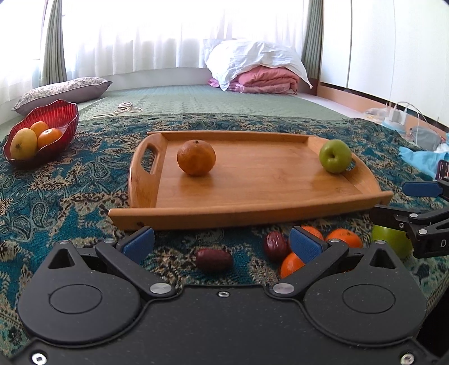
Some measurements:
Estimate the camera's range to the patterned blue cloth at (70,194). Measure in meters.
It's about 0.233 m away.
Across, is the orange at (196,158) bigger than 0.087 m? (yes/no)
no
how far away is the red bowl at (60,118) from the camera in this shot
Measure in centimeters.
41.1 cm.
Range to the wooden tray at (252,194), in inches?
Somewhere near 10.3 in.
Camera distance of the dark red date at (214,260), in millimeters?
157 mm or so.
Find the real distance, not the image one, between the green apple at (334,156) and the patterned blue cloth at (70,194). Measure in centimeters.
40.2 cm
